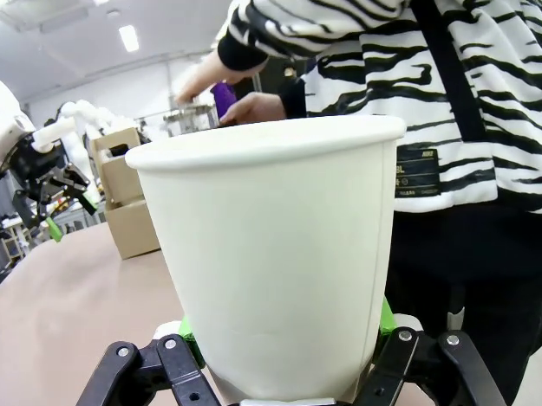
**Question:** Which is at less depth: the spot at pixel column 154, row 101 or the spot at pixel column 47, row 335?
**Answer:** The spot at pixel column 47, row 335

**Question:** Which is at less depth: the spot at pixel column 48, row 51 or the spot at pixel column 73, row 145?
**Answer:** The spot at pixel column 73, row 145

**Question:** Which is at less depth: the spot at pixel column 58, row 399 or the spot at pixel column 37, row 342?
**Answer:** The spot at pixel column 58, row 399

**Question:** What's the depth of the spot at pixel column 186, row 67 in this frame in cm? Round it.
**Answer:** About 580 centimeters

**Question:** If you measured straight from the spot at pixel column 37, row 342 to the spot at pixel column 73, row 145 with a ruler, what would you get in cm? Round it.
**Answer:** About 200 centimeters

